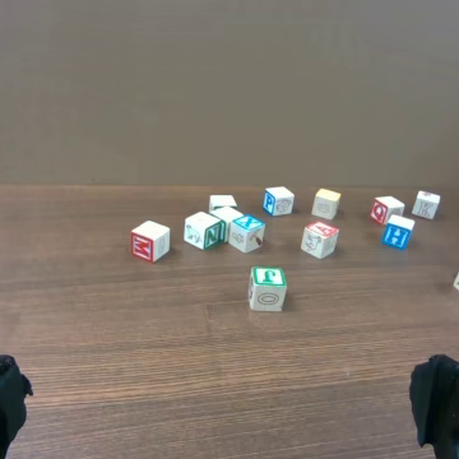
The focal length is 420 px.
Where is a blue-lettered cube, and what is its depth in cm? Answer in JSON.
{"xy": [398, 228], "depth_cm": 51.0}
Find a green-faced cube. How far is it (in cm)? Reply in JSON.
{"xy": [205, 228], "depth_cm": 46.3}
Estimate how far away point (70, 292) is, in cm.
38.7
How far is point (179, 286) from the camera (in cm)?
41.1
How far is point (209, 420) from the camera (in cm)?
28.4
